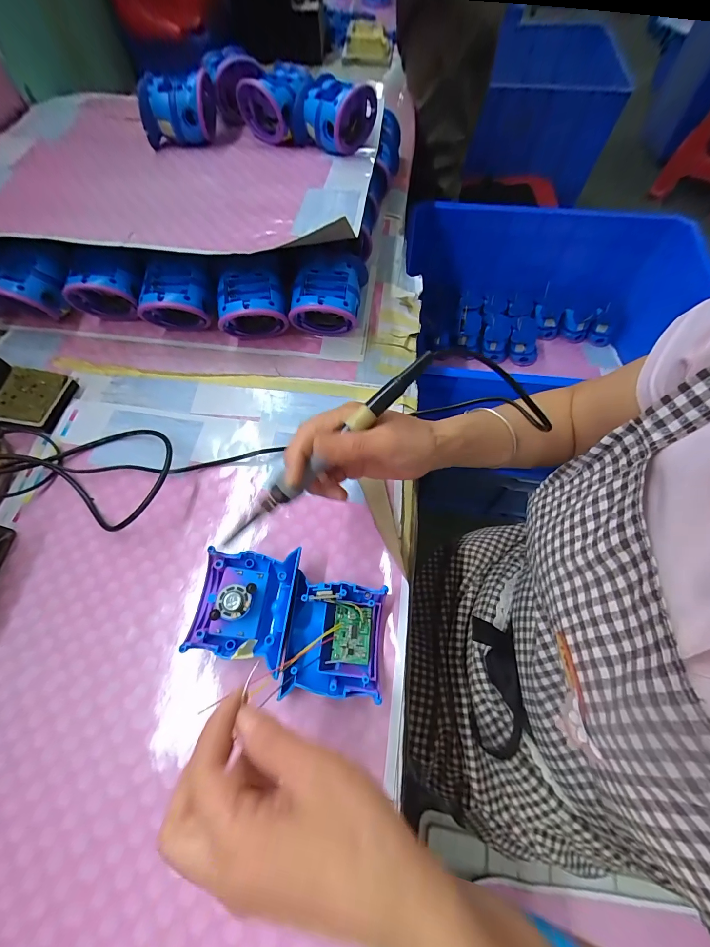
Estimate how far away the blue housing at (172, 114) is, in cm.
47.6
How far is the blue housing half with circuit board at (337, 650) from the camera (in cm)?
28.5
